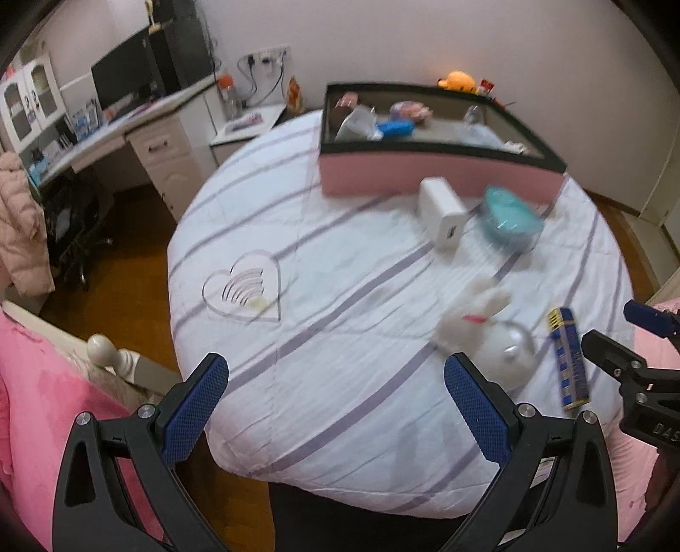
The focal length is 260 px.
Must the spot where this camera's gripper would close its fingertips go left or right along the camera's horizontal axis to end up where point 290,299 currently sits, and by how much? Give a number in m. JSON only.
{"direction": "left", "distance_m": 0.030}

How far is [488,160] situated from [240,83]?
4.618 feet

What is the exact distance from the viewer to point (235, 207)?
24.5 cm

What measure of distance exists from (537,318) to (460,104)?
0.381m

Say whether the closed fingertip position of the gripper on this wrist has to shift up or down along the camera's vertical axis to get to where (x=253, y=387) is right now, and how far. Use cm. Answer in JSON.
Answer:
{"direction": "down", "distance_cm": 3.2}

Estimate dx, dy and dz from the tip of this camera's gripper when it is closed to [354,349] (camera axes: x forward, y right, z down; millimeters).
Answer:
(28, 14, 8)

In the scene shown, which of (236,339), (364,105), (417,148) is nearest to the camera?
(236,339)

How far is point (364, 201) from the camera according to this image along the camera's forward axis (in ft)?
0.779

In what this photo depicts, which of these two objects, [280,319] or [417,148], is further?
[417,148]

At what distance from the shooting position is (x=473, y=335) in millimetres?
128

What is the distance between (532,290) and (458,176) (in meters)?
0.128

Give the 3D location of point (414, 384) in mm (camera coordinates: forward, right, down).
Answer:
(142, 48, 62)

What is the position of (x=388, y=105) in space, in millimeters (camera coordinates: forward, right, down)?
(355, 91, -285)

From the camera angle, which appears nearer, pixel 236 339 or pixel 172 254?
pixel 236 339

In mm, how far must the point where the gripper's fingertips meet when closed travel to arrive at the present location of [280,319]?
56

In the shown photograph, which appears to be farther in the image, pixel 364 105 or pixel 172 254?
pixel 364 105

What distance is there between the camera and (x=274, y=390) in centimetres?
14.7

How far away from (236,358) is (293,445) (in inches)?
2.66

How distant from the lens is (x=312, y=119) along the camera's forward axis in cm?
36.8

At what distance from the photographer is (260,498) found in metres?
0.616

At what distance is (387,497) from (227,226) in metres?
0.250

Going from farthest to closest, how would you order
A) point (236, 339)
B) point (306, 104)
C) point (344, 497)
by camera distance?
point (306, 104)
point (236, 339)
point (344, 497)

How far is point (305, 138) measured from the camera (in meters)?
0.325

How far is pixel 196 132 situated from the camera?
0.880 metres

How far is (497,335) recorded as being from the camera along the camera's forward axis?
121 mm

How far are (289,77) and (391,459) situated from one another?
4.886ft

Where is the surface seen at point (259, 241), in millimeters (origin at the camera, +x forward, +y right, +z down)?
(216, -62, -32)
